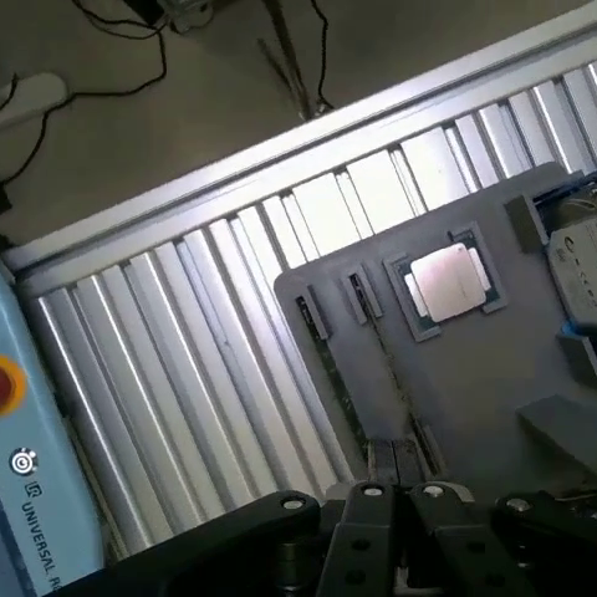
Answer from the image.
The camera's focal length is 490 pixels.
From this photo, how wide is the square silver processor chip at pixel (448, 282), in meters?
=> 0.050 meters
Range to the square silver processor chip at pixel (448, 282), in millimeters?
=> 309 millimeters
